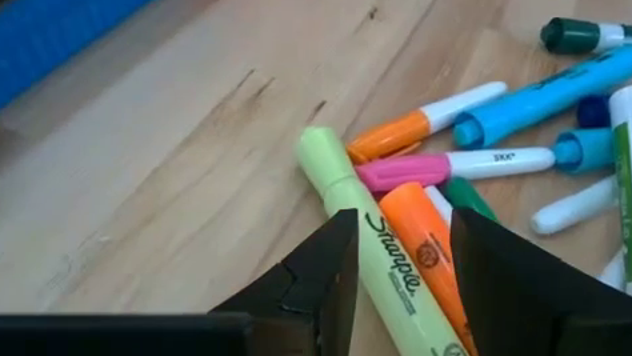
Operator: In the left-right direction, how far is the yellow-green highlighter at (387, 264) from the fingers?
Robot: 0.2 in left.
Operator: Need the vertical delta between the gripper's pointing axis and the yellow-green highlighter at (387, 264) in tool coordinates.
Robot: 0.9 in down.
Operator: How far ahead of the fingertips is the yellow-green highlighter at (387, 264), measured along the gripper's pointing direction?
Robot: 0.7 in.
